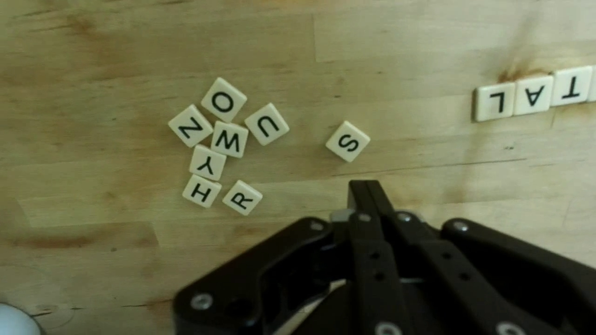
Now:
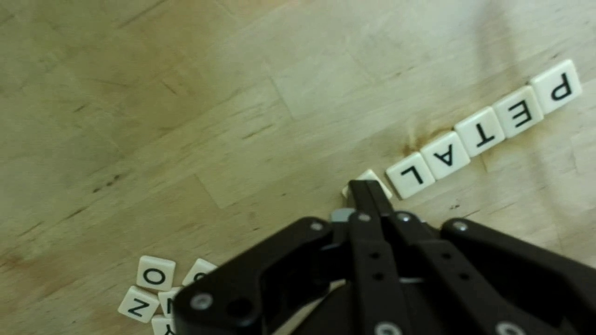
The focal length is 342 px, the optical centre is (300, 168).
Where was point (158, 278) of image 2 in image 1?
[226, 104]
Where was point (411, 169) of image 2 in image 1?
[500, 95]
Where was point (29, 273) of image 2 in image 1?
[93, 47]
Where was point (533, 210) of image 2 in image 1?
[564, 177]
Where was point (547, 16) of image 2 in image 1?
out of view
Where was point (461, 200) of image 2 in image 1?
[517, 144]
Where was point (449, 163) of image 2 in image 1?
[532, 102]
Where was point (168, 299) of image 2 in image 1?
[222, 132]
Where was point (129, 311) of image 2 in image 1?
[178, 128]
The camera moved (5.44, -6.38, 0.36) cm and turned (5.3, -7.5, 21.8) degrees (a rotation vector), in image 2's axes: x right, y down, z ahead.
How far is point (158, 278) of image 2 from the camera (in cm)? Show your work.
Same point in image 1: (226, 104)
Lens distortion: small
Corrected for the turn = (226, 104) rotated by (-5.3, 7.5, -21.8) degrees = (259, 159)
Parallax in y = 159 - 278 = -119 px
Pixels from centre = 159 - 168 = -9 px
Depth = (focal length · move down - pixels from centre · move ahead) / parallax = (342 · (-6.38) - (-9) · 0.36) / (-119) = (-2181.96 - (-3.24)) / (-119) = -2178.72 / (-119) = 18.3 cm
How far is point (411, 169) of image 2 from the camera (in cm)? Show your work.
Same point in image 1: (500, 95)
Lens distortion: small
Corrected for the turn = (500, 95) rotated by (-5.3, 7.5, -21.8) degrees = (518, 41)
Parallax in y = 41 - 169 = -128 px
Pixels from centre = 41 - 168 = -127 px
Depth = (focal length · move down - pixels from centre · move ahead) / parallax = (342 · (-6.38) - (-127) · 0.36) / (-128) = (-2181.96 - (-45.72)) / (-128) = -2136.24 / (-128) = 16.7 cm
